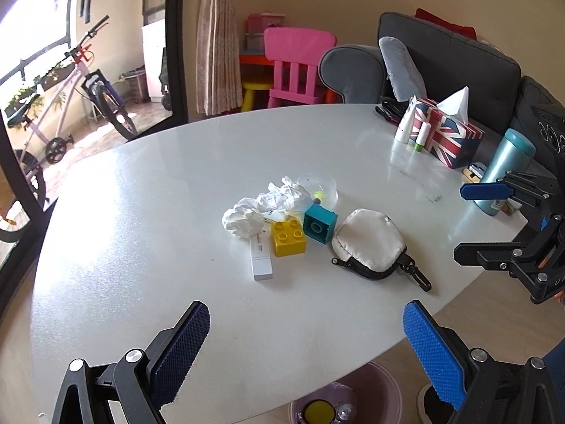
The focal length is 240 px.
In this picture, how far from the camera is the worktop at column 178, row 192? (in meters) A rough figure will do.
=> Its depth is about 0.30 m.
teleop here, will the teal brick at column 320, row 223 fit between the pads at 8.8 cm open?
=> Yes.
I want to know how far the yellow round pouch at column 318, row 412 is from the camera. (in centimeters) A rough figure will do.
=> Estimated at 47 cm.
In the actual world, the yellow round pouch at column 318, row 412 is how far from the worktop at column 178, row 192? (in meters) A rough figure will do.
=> Close to 0.56 m.
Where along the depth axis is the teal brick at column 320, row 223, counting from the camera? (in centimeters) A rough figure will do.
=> Estimated at 25 cm.
